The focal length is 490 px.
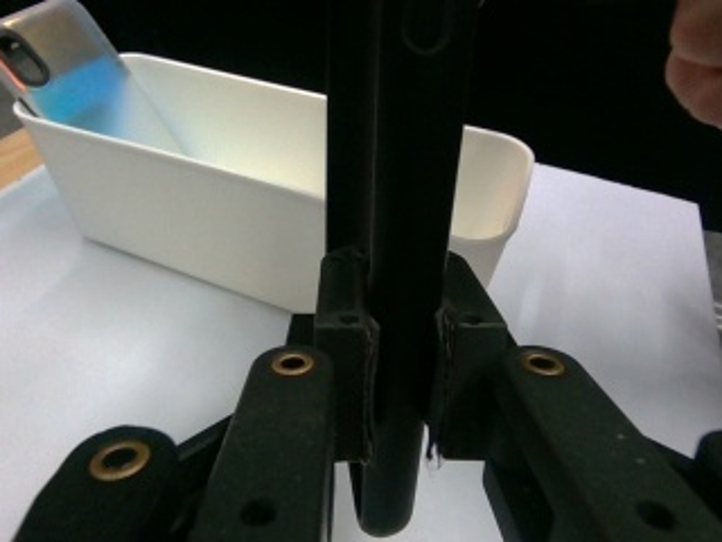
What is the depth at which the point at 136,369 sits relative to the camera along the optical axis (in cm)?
25.7

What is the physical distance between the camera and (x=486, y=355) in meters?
0.079

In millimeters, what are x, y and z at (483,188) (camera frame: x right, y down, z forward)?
(70, -47, 284)

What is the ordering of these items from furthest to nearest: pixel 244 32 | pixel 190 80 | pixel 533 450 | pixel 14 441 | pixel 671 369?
pixel 244 32, pixel 190 80, pixel 671 369, pixel 14 441, pixel 533 450

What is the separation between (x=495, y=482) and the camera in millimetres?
78

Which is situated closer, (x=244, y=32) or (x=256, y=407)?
(x=256, y=407)

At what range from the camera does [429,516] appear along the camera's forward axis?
0.216 m

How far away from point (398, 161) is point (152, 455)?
0.162ft

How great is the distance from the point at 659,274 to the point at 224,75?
1.043ft

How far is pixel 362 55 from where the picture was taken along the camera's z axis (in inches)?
3.85

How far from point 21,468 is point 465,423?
22.6cm

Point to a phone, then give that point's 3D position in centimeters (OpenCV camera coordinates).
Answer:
[77,77], at (-17.1, -11.7, 28.8)

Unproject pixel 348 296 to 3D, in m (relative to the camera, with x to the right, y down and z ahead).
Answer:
(-0.002, 0.005, 0.087)

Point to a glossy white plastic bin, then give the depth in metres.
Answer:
(238, 215), 0.246 metres

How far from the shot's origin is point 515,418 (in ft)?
0.223

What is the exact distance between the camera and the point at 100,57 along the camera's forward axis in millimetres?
302

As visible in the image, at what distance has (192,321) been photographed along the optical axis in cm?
28.2

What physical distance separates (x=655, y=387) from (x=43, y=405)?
1.060ft

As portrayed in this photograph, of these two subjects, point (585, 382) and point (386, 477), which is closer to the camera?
point (585, 382)
